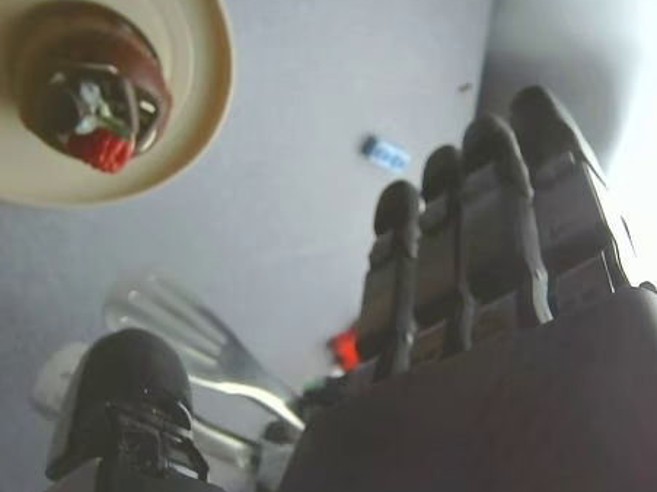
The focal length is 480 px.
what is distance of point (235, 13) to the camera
266 millimeters
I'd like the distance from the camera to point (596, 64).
286 millimeters
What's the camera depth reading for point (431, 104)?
343 millimeters
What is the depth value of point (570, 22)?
288 millimeters
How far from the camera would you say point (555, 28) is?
297 millimeters
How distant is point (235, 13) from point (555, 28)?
195 millimeters
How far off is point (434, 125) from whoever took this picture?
354 millimeters
